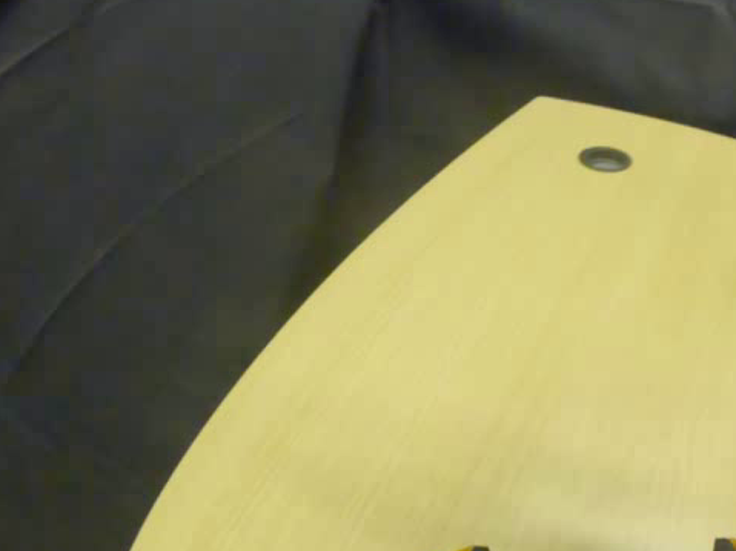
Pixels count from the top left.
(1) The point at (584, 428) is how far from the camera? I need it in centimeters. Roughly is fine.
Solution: 26
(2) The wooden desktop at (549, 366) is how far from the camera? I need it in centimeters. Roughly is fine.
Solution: 30
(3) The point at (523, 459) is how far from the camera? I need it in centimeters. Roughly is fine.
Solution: 26
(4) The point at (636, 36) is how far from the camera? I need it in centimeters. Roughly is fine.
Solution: 56
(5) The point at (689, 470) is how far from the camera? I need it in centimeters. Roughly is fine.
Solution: 21
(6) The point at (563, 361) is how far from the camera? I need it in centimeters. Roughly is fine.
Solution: 30
